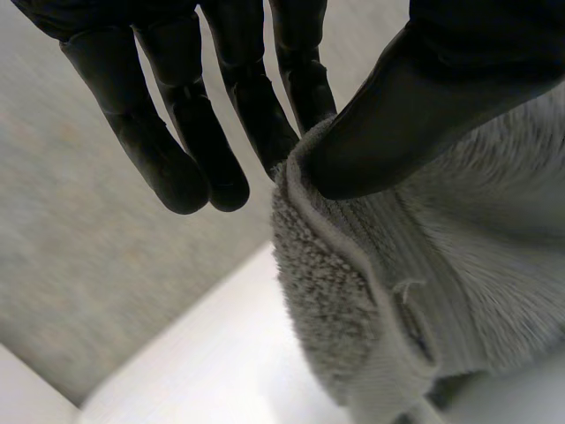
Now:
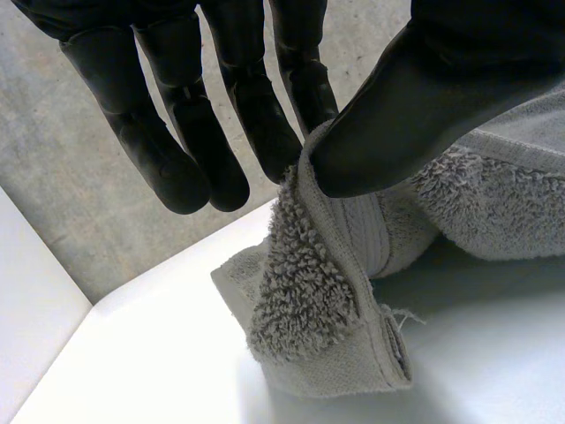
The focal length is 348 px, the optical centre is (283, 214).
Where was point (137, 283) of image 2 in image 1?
[123, 377]
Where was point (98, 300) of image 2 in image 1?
[83, 400]
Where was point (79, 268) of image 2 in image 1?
[58, 374]
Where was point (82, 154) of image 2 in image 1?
[46, 261]
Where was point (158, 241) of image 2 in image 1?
[137, 329]
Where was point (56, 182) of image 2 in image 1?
[22, 294]
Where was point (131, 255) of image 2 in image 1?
[111, 349]
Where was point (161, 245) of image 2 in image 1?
[141, 331]
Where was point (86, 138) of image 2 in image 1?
[48, 245]
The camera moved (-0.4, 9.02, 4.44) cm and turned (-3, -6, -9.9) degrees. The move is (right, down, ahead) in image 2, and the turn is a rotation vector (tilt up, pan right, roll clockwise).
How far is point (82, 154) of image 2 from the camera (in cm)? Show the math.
Match in image 1: (46, 261)
Lens distortion: small
Corrected for the turn = (46, 261) rotated by (3, 6, 9.9) degrees = (94, 205)
Disparity in y = 205 − 154 = 51 px
Pixels from centre = 205 − 214 = -9 px
Depth = (focal length × move down − pixels from centre × move ahead) / disparity = (348 × 9.02 − (-9) × 4.44) / 51 = (3138.96 − (-39.96)) / 51 = 3178.92 / 51 = 62.3 cm
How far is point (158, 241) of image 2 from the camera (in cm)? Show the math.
Match in image 1: (137, 329)
Lens distortion: small
Corrected for the turn = (137, 329) rotated by (3, 6, 9.9) degrees = (165, 283)
Disparity in y = 283 − 241 = 42 px
Pixels from centre = 283 − 214 = 69 px
Depth = (focal length × move down − pixels from centre × move ahead) / disparity = (348 × 9.02 − 69 × 4.44) / 42 = (3138.96 − 306.36) / 42 = 2832.6 / 42 = 67.4 cm
